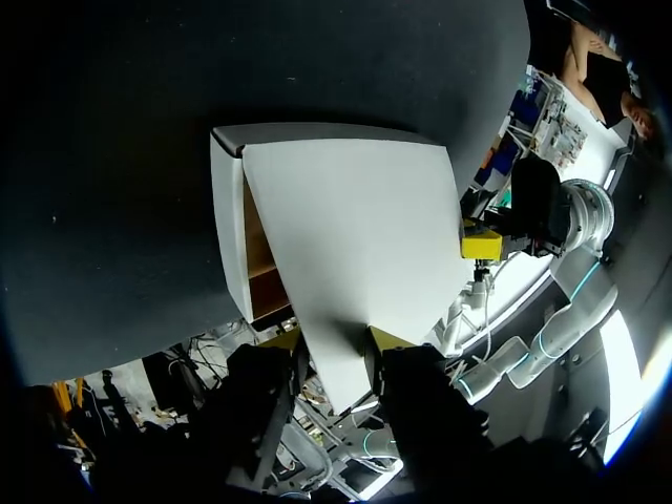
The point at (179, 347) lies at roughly 29.3 inches from the camera.
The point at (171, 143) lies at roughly 3.1 inches from the camera.
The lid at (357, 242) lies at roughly 3.9 inches from the camera.
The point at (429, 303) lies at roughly 6.3 inches from the camera.
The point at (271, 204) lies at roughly 2.9 inches from the camera.
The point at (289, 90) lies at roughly 4.0 inches from the camera.
